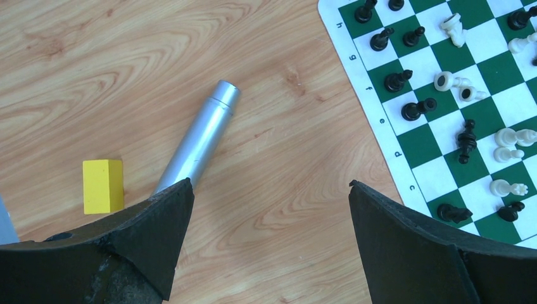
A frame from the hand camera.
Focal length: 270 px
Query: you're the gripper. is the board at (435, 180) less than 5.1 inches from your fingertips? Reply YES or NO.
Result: NO.
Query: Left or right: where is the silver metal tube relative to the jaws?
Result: In this image, the silver metal tube sits on the gripper's left.
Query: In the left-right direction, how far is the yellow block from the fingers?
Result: The lateral offset of the yellow block from the gripper fingertips is 6 inches to the left.
